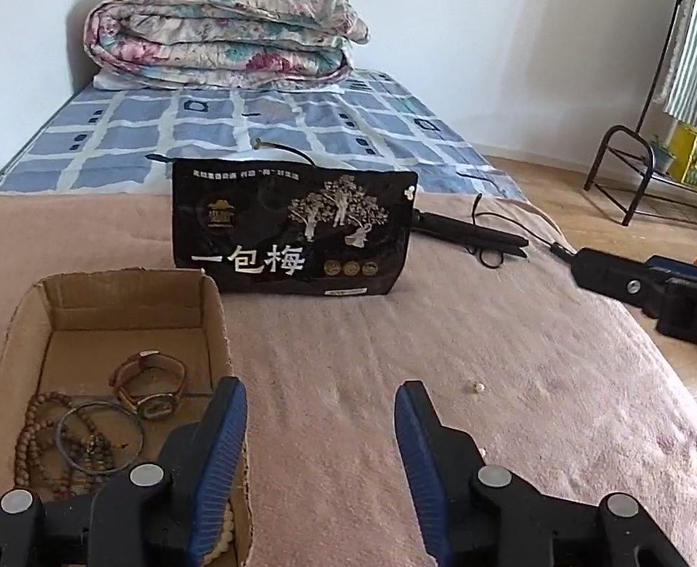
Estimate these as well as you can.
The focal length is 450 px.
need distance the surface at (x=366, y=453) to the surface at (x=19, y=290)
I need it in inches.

15.2 inches

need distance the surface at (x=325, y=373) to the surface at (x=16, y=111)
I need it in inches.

30.3 inches

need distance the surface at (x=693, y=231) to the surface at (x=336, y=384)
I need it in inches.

99.9 inches

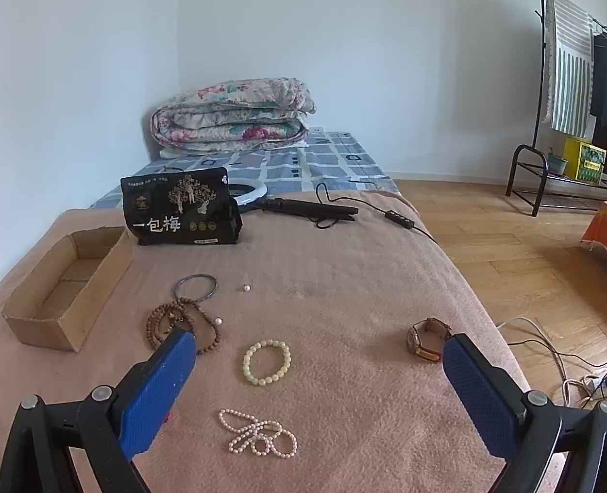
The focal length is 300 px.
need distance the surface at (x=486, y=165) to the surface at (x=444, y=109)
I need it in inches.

21.1 inches

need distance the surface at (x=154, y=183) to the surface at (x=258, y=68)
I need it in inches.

52.9 inches

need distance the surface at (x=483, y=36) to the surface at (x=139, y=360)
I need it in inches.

89.1 inches

